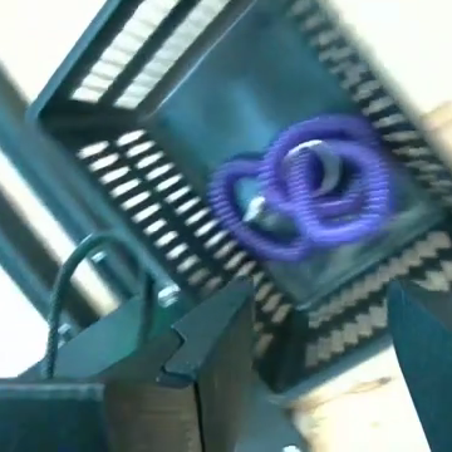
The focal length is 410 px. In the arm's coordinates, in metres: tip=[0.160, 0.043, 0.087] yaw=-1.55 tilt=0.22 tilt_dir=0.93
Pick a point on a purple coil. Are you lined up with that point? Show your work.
Purple coil: pixel (338, 219)
Going straight down, the gripper lands at: (331, 245)
Error right in the image ≈ 0.002 m
Error up in the image ≈ 0.009 m
Image right, in the arm's axes = (cos(yaw), sin(yaw)) = (cos(-1.55), sin(-1.55)) = (0.021, -1.000)
Image up, in the arm's axes = (-sin(yaw), cos(yaw)) = (1.000, 0.021)
Move = error right × image right + error up × image up = 0.002 × (0.021, -1.000) + 0.009 × (1.000, 0.021) = (0.009, -0.002) m
New position = tip + move = (0.160, 0.043) + (0.009, -0.002) = (0.169, 0.041) m
Distance to move = √(0.009² + (-0.002)²) = 0.009 m
Lined up (within 0.02 m)? 0.009 < 0.02, so yes
